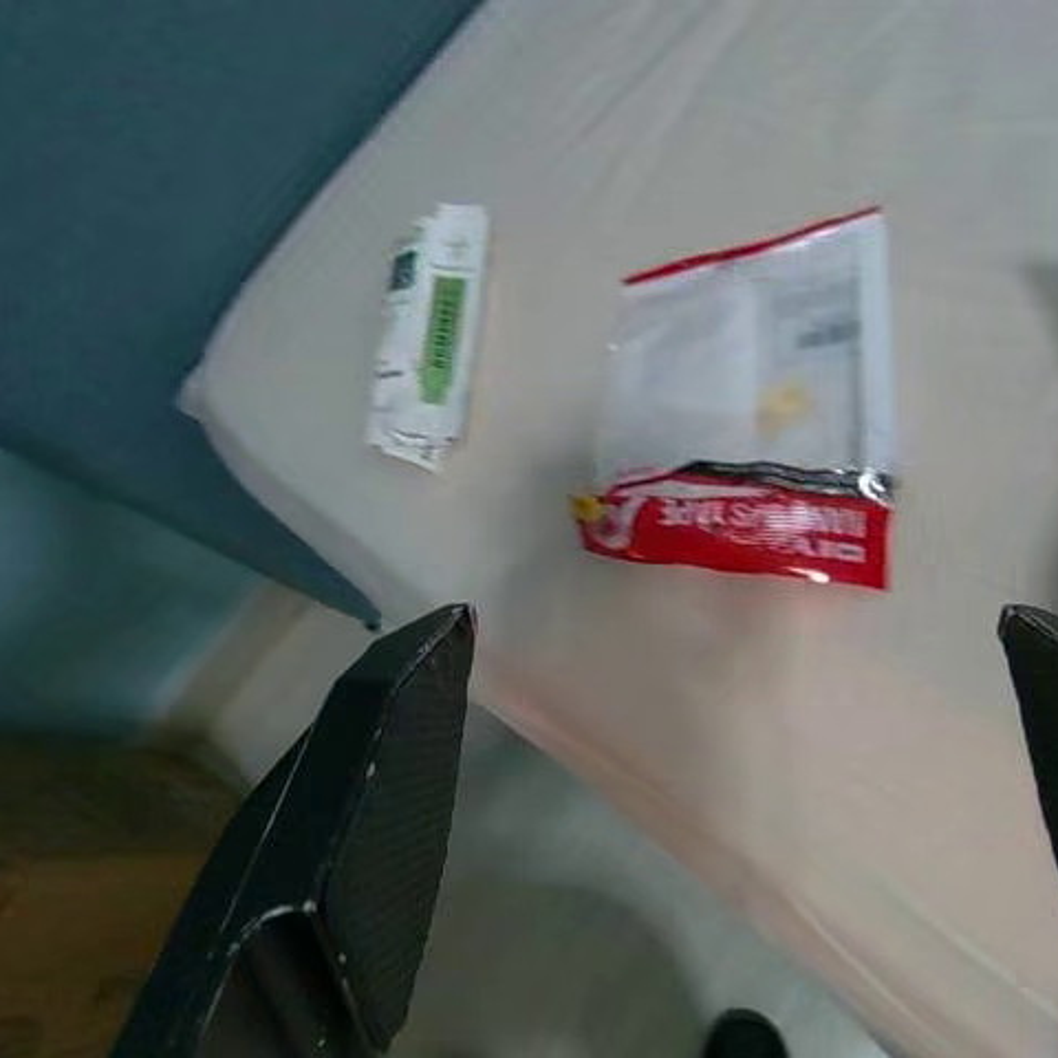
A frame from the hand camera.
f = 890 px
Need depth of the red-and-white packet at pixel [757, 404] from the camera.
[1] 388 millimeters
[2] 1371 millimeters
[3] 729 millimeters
1
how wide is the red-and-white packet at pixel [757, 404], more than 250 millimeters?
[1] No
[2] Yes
1
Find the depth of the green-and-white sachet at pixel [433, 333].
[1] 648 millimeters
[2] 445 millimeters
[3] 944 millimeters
2
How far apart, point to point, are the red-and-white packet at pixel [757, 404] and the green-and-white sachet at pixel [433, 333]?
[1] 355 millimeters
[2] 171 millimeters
2
